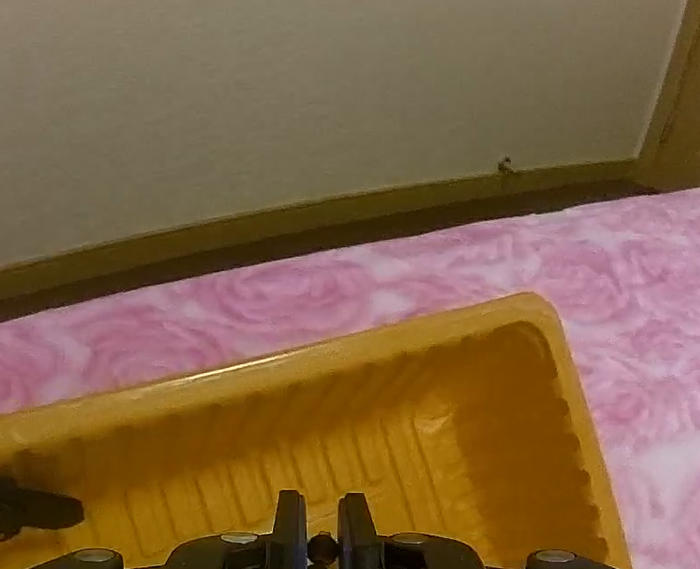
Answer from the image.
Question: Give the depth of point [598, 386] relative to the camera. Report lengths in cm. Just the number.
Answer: 45.8

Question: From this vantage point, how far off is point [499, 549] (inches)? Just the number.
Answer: 11.0

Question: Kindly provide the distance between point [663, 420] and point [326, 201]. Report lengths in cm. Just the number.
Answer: 125.2

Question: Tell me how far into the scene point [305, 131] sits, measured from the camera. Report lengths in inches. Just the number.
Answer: 58.1

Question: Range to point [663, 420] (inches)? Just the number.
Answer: 17.6

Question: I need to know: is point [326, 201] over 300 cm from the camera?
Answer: no

